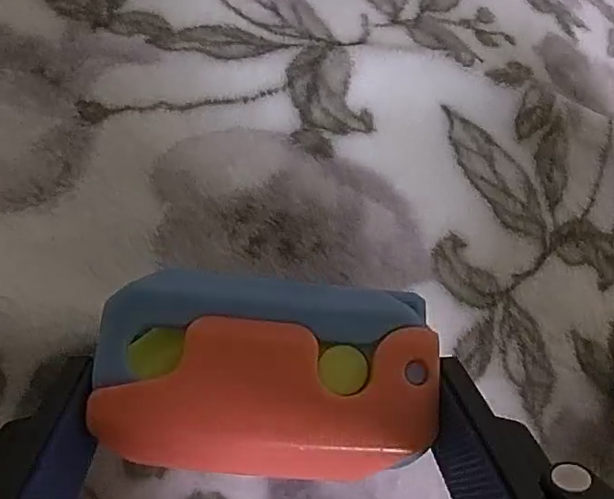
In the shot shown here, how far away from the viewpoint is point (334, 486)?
0.136 m

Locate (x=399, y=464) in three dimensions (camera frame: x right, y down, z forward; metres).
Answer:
(0.020, 0.045, 0.112)

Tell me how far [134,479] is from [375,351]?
0.064m

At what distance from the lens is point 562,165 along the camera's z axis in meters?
0.199

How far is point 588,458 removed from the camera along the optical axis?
0.542 feet

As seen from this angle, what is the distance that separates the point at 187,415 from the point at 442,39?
0.164m

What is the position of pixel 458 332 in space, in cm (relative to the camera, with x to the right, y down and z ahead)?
(4.5, 2.4, 16.1)

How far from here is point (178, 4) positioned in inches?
6.49

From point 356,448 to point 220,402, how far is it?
1.09 inches

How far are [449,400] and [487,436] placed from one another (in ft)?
0.049

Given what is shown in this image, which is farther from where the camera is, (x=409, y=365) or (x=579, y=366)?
(x=579, y=366)

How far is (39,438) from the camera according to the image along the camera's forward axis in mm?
85

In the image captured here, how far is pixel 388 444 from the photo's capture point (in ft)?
0.347

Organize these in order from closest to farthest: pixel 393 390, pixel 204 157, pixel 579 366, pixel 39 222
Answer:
pixel 393 390 → pixel 39 222 → pixel 204 157 → pixel 579 366

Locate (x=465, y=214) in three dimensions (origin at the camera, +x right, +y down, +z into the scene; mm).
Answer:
(51, -11, 176)

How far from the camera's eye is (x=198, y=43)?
0.162 meters

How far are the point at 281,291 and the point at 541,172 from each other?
0.412 feet

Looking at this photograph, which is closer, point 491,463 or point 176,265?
point 491,463

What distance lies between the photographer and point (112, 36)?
6.04 inches

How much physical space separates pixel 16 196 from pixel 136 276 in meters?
0.038

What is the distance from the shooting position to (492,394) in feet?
0.522

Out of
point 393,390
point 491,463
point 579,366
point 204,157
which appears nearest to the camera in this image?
point 491,463

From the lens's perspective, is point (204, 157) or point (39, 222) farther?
point (204, 157)
